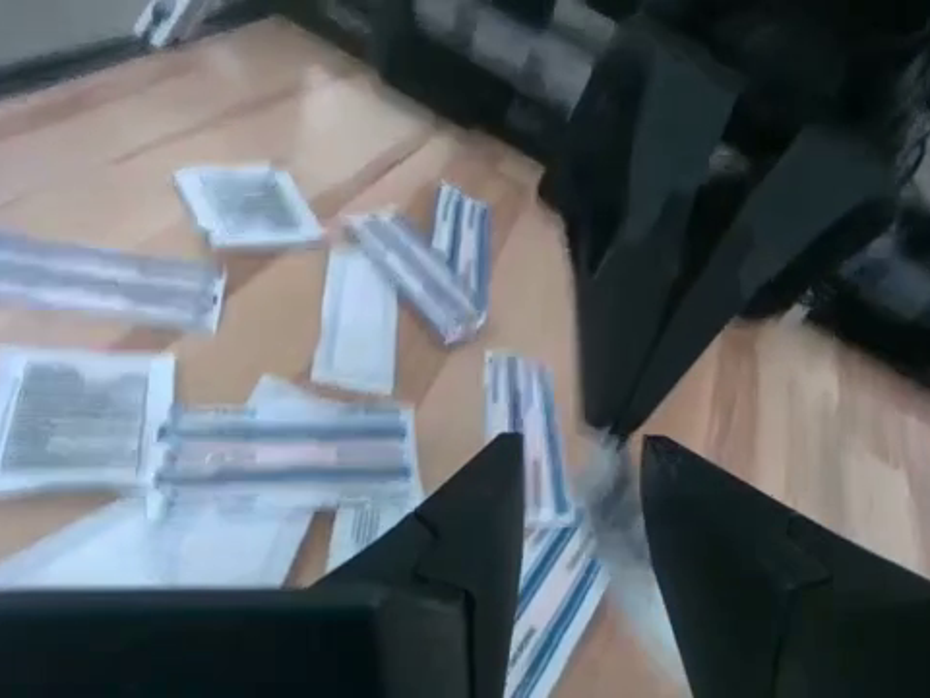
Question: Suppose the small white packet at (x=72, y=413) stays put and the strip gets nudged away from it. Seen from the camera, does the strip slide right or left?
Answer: Right.

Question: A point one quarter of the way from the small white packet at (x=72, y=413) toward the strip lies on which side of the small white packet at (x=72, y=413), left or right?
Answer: Right.

